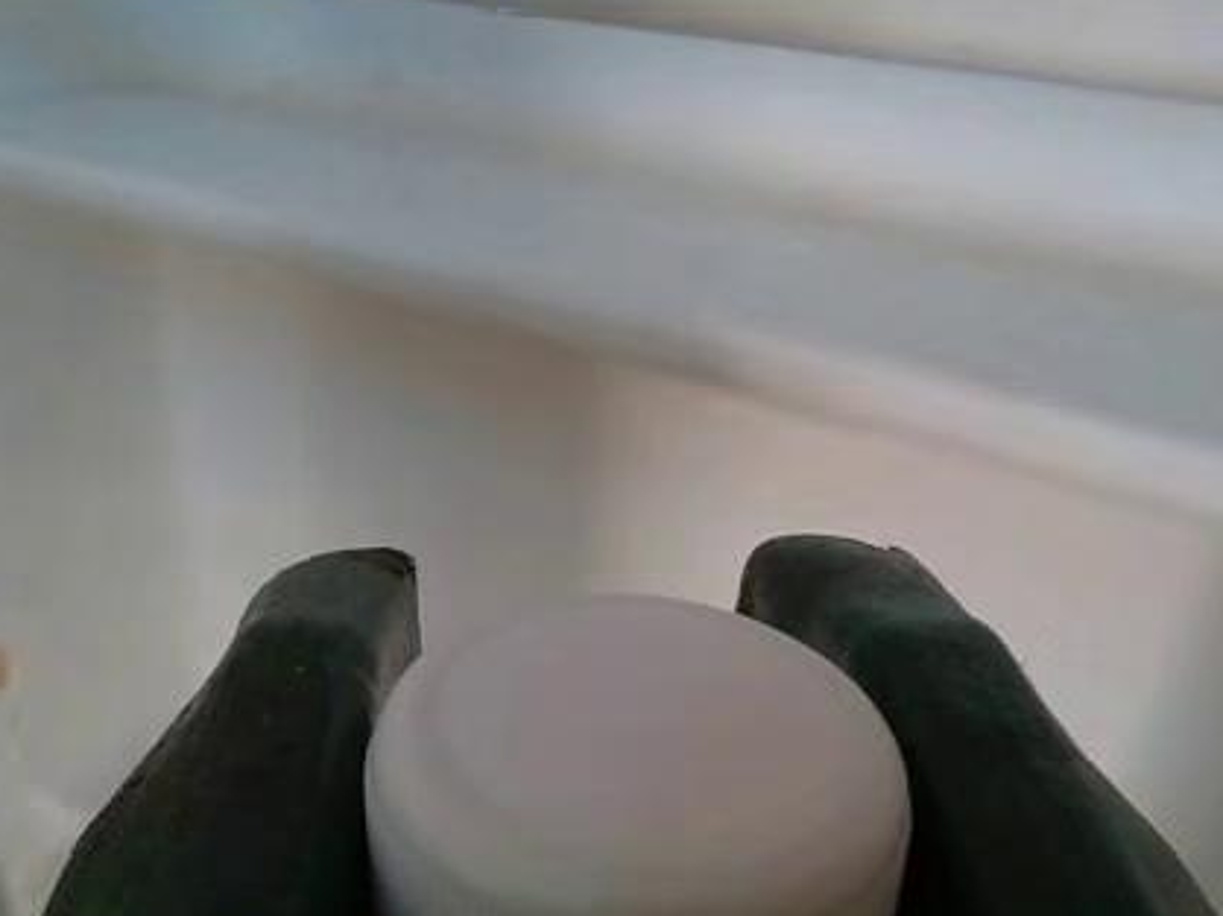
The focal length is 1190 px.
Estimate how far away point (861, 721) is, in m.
0.065
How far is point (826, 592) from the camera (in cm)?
8.0
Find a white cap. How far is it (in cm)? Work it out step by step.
Pixel: (636, 803)
Endpoints: (378, 891), (896, 891)
Size in pixels = 896 − 378 = 518 px
Actual size ≈ 2.6 cm
Depth = focal length × actual size / size in pixels = 1190 × 2.6 / 518 = 6.0 cm
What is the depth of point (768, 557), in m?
0.090
